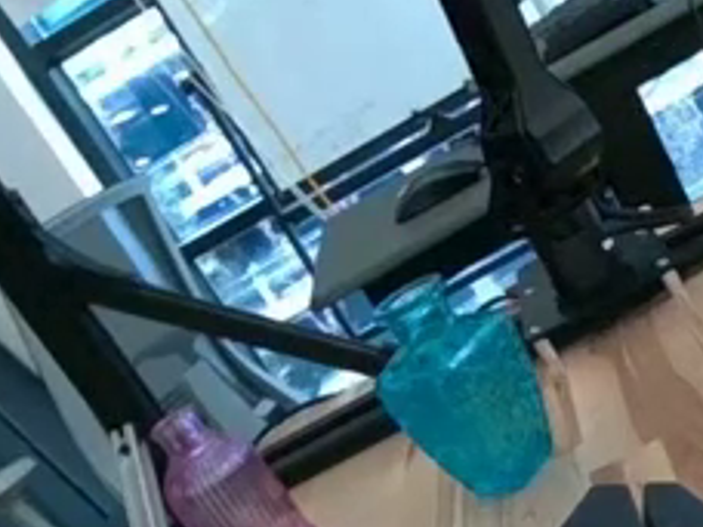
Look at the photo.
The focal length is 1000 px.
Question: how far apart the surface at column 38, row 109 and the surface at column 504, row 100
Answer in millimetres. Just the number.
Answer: 3109

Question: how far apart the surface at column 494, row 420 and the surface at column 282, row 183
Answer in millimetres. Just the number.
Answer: 3058

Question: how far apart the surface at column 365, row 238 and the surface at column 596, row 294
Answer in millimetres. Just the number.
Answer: 590

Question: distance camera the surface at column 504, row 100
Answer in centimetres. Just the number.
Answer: 69.4

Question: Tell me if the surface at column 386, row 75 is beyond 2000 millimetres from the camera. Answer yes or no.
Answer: Yes.

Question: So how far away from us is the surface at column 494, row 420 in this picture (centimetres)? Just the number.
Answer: 56.1

